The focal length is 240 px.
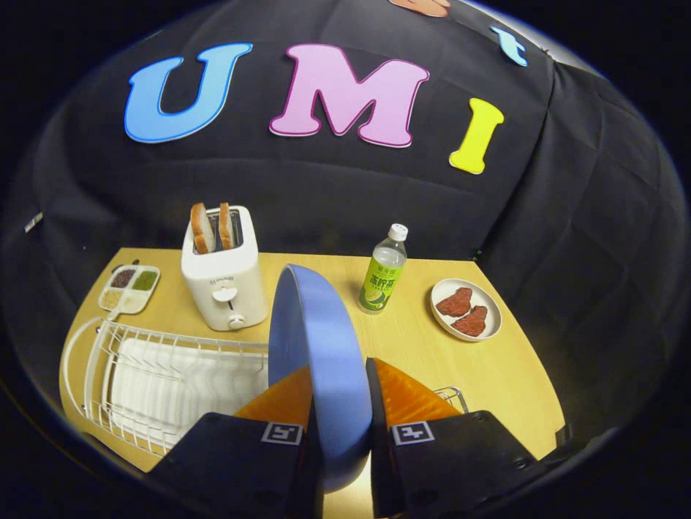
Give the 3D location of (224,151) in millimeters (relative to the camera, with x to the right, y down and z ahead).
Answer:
(-270, -279, 435)

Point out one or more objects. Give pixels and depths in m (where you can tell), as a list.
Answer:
- green-labelled bottle [384,271]: 0.398 m
- white toaster [224,277]: 0.297 m
- blue plate [316,339]
- white wire dish rack [162,383]
- wooden table [520,367]: 0.382 m

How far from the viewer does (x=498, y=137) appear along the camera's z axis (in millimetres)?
549

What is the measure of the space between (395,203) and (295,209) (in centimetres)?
27.6

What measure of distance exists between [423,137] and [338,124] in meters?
0.23

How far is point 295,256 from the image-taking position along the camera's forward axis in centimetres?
58.4

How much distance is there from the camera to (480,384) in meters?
0.35

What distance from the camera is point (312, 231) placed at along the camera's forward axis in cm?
64.7

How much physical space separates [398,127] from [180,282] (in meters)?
0.65

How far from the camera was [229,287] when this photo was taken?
30.8cm

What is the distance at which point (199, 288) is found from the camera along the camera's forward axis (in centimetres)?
29.0

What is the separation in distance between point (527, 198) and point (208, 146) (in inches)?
41.88

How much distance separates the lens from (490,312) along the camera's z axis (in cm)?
51.3

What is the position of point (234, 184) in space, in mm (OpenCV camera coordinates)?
(-263, -204, 500)

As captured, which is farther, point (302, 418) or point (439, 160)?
point (439, 160)

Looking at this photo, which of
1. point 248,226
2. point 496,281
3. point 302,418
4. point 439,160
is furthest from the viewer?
point 496,281

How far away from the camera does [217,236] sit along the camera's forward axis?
354 mm

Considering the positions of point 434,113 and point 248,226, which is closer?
point 248,226
